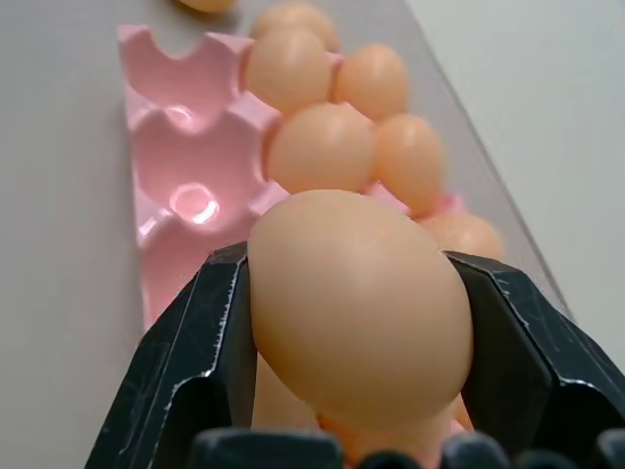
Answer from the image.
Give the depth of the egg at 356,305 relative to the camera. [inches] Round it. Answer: That's 3 in.
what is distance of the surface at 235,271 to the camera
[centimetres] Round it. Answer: The surface at 235,271 sits about 8 cm away.
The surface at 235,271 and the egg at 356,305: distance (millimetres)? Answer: approx 22 mm
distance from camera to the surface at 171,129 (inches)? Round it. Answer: Roughly 7 in.
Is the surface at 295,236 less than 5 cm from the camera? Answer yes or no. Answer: No
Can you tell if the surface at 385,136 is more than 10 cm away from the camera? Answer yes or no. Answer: Yes
